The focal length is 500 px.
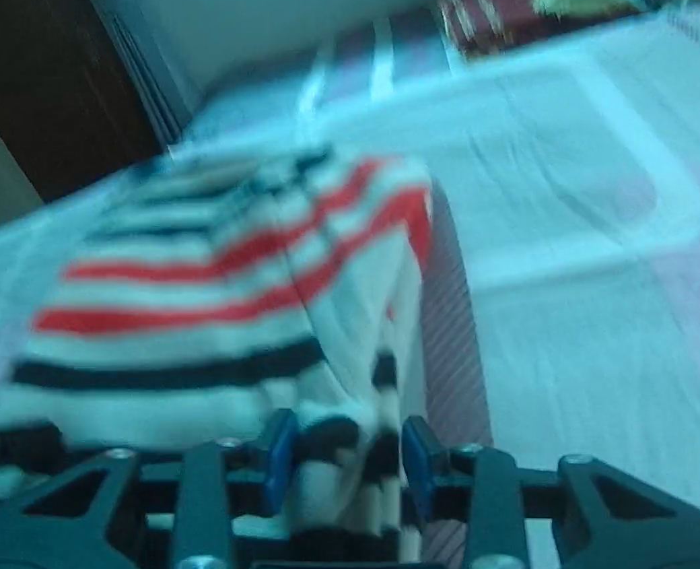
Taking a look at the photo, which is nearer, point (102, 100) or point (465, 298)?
point (465, 298)

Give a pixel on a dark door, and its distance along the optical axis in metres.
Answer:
[9, 18], 1.508 metres

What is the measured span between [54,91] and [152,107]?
54.6 cm

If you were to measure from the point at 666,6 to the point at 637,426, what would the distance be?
1.254 meters

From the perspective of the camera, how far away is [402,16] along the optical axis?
1.563 meters

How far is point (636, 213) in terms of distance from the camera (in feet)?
0.737

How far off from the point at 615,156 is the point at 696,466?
0.191 metres

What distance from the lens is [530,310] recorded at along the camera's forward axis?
0.209 meters

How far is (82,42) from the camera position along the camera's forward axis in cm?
162.9

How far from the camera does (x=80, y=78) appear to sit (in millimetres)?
1732

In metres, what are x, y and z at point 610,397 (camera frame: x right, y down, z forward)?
(0.098, 0.041, 0.166)

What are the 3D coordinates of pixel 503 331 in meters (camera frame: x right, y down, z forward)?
(0.066, 0.020, 0.207)

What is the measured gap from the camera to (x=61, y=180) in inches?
81.55

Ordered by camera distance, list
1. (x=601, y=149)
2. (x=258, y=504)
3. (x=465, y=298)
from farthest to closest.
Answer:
(x=601, y=149), (x=465, y=298), (x=258, y=504)

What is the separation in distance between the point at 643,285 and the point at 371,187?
12.9 cm

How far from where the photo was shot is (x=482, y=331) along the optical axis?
0.691 ft

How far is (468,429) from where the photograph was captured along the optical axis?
0.590ft

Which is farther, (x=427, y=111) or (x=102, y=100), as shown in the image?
(x=102, y=100)
